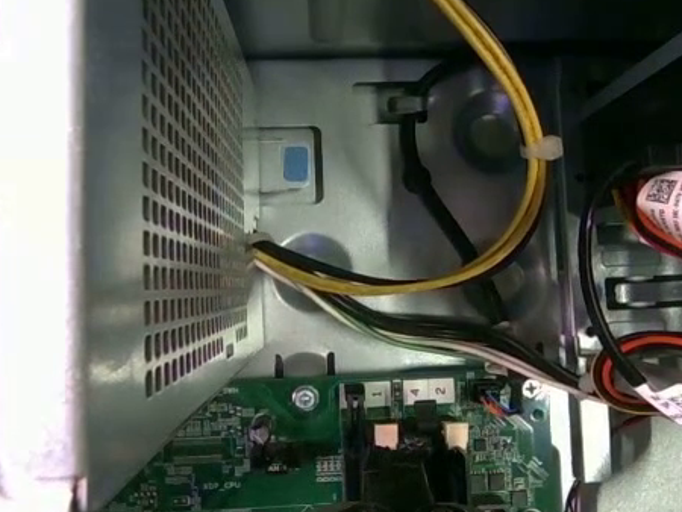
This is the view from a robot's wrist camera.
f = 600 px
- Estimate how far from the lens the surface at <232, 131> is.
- Approximately 5.9 inches.
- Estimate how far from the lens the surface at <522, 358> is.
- Approximately 7.3 inches.
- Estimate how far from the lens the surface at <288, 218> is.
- Approximately 8.1 inches.
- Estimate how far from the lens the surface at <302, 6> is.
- Approximately 6.6 inches.
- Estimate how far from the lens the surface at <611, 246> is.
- Approximately 8.0 inches.
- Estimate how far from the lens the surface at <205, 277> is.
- Approximately 4.3 inches.
